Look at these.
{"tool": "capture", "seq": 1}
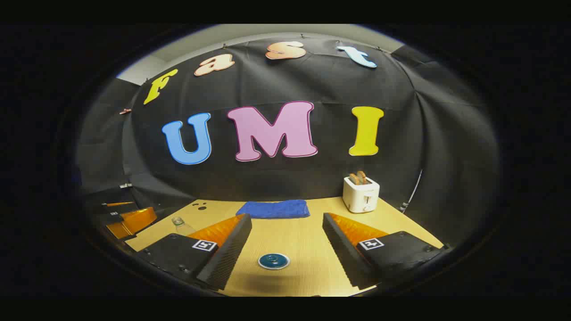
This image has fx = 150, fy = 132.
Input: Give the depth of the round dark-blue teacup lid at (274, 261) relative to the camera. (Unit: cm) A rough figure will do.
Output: 34
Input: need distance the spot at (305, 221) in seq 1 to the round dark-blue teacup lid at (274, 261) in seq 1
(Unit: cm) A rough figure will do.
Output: 29
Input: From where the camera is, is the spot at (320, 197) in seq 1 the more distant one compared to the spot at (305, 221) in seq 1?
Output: Yes
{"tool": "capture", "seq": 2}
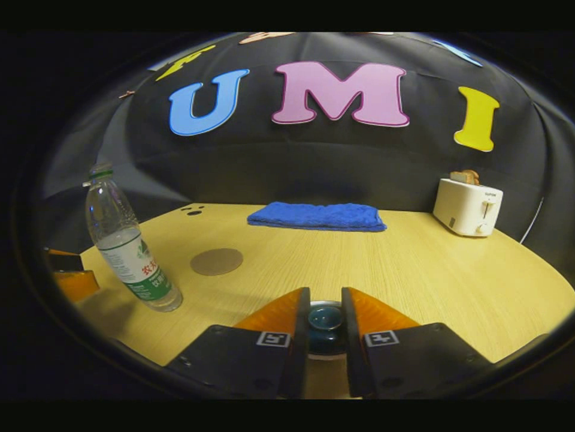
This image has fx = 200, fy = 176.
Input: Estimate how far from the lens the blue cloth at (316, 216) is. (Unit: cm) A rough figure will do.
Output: 54
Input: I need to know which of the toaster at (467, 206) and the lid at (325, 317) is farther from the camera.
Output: toaster
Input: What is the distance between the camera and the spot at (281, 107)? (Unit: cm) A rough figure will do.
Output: 51
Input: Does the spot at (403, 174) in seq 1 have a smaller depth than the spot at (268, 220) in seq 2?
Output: No
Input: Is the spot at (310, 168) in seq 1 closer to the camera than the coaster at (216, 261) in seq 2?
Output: No
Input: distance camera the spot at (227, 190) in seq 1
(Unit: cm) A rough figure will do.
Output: 76
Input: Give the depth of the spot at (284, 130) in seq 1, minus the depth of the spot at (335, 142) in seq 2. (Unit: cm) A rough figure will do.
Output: 13
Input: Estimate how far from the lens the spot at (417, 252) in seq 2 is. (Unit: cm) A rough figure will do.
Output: 32
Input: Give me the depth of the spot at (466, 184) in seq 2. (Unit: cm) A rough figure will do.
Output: 33
